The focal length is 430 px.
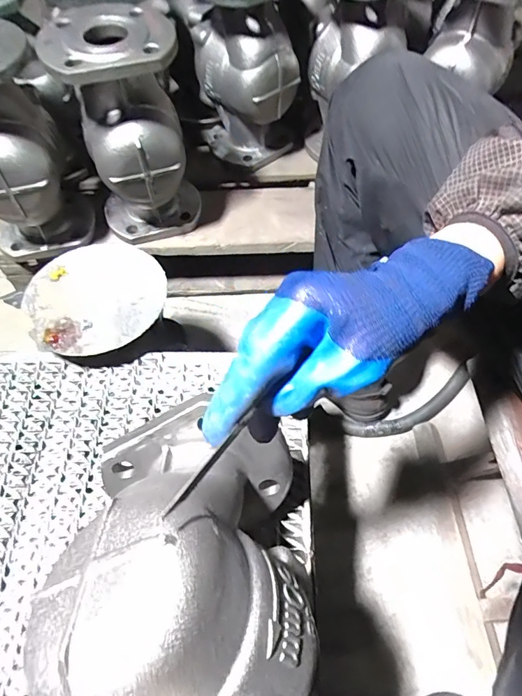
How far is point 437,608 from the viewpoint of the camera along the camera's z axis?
54.7 cm

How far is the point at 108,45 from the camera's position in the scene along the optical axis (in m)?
0.47

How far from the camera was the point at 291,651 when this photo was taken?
0.24 meters

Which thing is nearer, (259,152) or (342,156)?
(342,156)

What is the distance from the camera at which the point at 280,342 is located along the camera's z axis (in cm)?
23.6

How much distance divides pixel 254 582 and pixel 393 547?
0.42 meters

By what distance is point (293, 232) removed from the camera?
73.4 cm

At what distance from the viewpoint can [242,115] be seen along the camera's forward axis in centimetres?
73.1

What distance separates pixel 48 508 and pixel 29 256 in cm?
41.0

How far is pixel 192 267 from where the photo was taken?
0.78 m

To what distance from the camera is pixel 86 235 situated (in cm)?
69.7

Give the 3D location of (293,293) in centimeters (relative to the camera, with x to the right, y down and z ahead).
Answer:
(1.8, -3.1, 24.4)

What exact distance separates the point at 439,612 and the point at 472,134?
54.5 centimetres

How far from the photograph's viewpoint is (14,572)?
0.41 metres

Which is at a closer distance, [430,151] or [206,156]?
[430,151]

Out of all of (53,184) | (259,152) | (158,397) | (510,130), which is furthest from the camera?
(259,152)

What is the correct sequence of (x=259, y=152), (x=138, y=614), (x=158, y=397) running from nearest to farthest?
(x=138, y=614) → (x=158, y=397) → (x=259, y=152)

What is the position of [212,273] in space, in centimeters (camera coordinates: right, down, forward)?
(-9.1, -13.9, 80.5)

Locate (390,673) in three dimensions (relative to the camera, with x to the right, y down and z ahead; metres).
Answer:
(0.157, 0.394, 0.530)

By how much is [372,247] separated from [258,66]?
0.37 metres

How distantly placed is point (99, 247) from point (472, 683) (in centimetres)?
69.7

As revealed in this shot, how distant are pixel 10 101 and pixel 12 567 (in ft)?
1.73

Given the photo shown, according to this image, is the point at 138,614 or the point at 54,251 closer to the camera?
the point at 138,614
